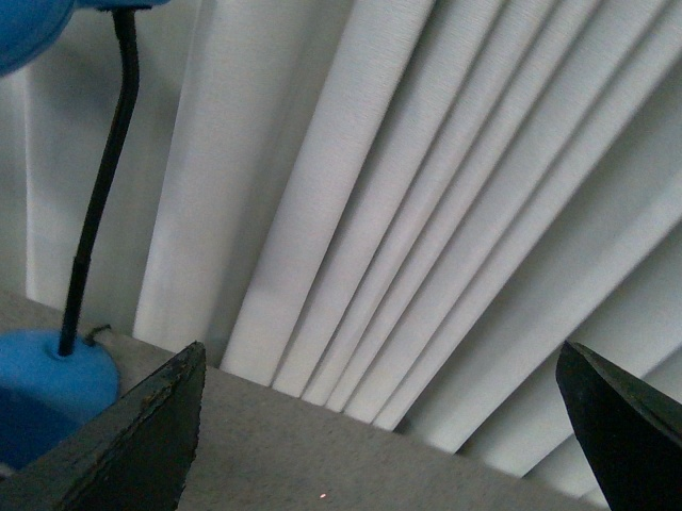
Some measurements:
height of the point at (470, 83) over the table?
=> approx. 361 mm
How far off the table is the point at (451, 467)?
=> approx. 0 mm
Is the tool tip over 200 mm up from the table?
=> yep
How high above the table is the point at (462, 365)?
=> approx. 108 mm
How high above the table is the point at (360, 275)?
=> approx. 189 mm
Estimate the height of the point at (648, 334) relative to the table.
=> approx. 242 mm
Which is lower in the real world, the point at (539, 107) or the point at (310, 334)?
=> the point at (310, 334)
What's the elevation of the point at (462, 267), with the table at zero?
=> approx. 234 mm
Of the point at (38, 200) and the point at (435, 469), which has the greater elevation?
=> the point at (38, 200)
